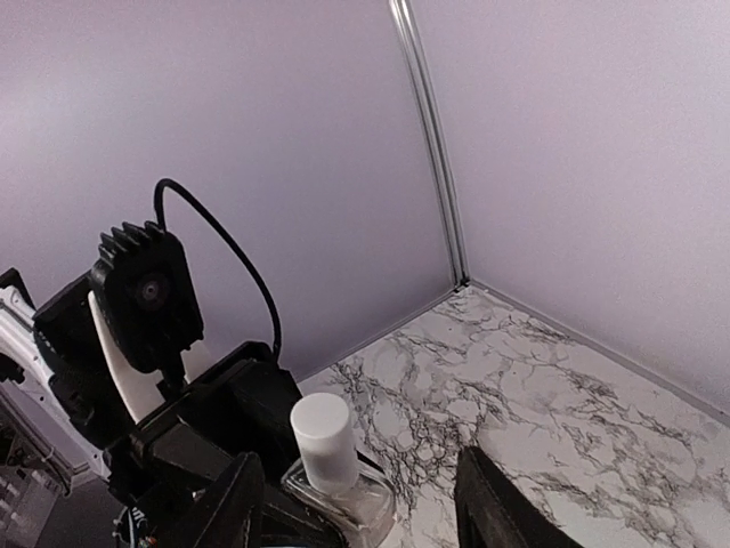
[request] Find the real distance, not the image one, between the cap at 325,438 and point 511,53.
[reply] The real-world distance between the cap at 325,438 and point 511,53 is approximately 25.5 inches.
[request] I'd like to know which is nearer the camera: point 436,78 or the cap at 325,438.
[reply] Of the cap at 325,438 and point 436,78, the one nearer the lens is the cap at 325,438.
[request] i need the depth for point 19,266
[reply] The distance from the camera to point 19,266 is 19.7 inches.
